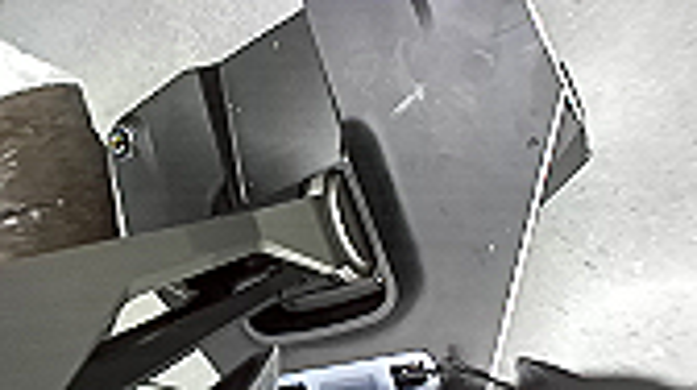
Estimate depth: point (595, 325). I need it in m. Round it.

roughly 0.62 m

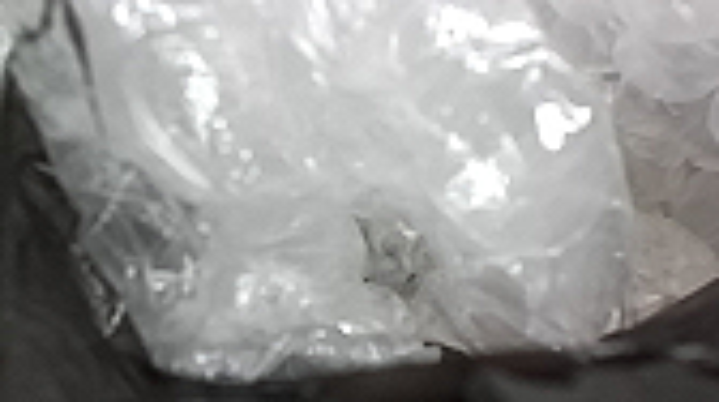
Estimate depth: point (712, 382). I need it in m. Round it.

roughly 0.09 m

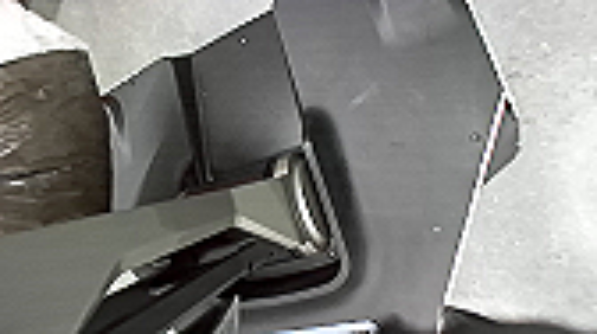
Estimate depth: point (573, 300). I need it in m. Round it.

roughly 0.57 m

